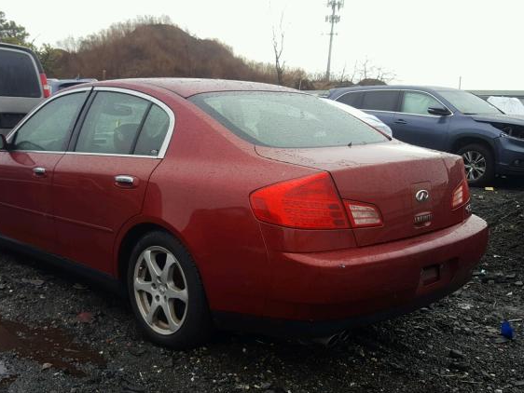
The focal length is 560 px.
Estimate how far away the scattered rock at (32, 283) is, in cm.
424.2
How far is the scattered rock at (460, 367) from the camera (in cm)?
298.4
